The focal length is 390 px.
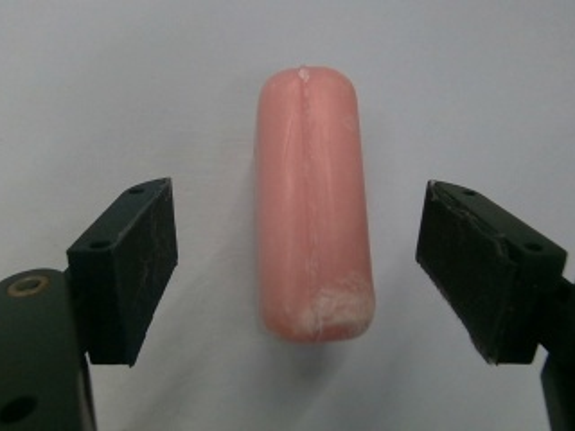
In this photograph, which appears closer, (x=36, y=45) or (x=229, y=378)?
(x=229, y=378)

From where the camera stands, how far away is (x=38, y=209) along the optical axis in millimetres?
147

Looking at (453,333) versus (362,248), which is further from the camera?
(453,333)

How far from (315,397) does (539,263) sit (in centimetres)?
9.6

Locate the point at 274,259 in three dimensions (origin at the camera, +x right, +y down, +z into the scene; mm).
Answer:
(-4, 11, 102)

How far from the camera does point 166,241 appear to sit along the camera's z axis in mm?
101

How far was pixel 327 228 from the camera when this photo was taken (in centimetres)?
10.2

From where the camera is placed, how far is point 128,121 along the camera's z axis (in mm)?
160

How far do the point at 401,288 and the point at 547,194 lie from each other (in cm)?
8.0

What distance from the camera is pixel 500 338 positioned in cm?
7.9

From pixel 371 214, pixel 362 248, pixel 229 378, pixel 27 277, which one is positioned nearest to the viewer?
pixel 27 277

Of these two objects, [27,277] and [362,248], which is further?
[362,248]

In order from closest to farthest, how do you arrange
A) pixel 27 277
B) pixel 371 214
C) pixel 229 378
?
pixel 27 277, pixel 229 378, pixel 371 214

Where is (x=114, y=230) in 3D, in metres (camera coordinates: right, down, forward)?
(-0.035, 0.003, 0.078)

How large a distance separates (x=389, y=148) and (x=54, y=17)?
0.523 feet

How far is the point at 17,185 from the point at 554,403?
17.8 centimetres

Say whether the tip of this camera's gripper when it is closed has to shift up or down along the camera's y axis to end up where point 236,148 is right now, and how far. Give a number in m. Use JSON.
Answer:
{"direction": "up", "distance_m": 0.024}

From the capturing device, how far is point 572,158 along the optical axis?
17.9 cm

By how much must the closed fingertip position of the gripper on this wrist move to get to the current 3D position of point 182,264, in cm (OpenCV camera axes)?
(-4.1, 2.4, 4.0)

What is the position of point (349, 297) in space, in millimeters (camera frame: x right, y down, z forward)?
(15, 21, 98)

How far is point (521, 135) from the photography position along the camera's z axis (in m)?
0.179

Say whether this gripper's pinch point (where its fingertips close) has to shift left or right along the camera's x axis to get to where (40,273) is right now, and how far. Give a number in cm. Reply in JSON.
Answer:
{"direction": "left", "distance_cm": 4.9}

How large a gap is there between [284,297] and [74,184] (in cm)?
10.5

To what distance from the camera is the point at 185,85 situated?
167mm

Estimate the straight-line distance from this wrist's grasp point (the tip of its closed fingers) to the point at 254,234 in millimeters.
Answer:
50

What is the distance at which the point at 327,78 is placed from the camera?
0.115m

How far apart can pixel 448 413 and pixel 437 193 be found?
9.2 cm
